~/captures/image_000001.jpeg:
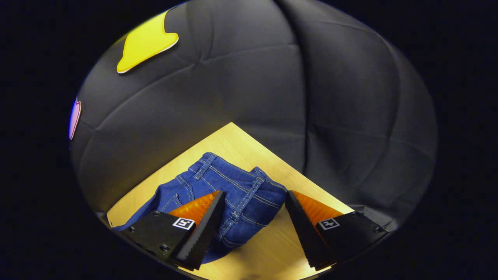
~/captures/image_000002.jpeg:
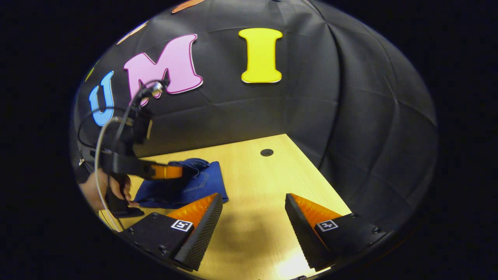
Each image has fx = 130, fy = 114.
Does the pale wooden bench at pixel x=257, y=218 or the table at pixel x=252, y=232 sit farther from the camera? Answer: The pale wooden bench.
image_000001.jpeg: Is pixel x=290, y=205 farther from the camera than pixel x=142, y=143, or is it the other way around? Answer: Pixel x=142, y=143.
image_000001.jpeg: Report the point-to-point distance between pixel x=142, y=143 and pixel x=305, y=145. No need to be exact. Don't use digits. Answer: Sixty centimetres.
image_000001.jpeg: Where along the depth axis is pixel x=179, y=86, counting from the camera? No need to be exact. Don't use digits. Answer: Twenty-three centimetres.
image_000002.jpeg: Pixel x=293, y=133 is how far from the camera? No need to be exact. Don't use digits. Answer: Sixty-two centimetres.
